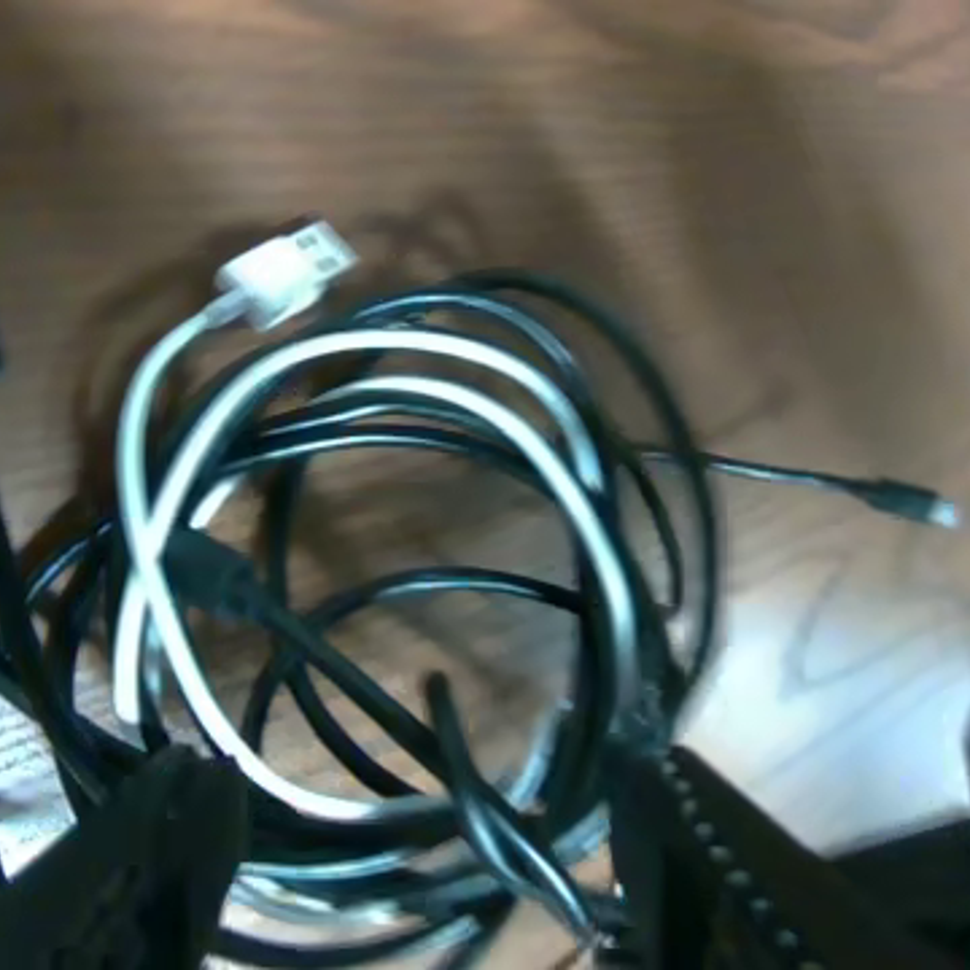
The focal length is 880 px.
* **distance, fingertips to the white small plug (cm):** 11.0
